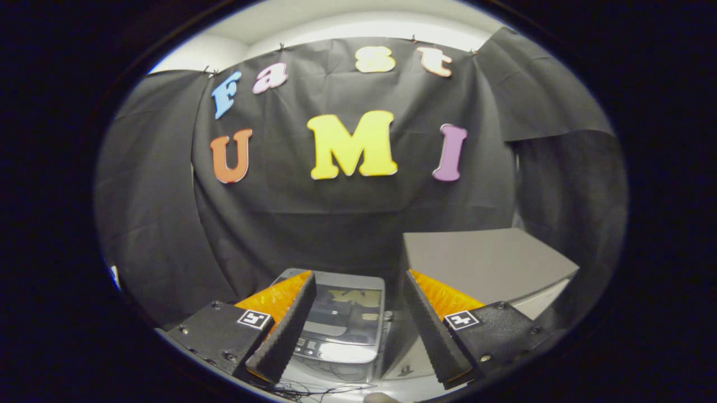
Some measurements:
Say whether point [231, 297] sits closer to the lens than point [387, 136] does. Answer: No
Say whether point [303, 137] sits closer to the lens than point [390, 228] does. Answer: Yes
What's the depth of point [435, 162] in this frame? Tell me briefly. Answer: Around 72.5 centimeters.
i need the depth for point [503, 152]
Tell me briefly. Answer: Depth: 61.8 centimeters.
Checking: how far is point [252, 127] from my camera right now? Tell me briefly. Answer: Roughly 68.8 centimeters.
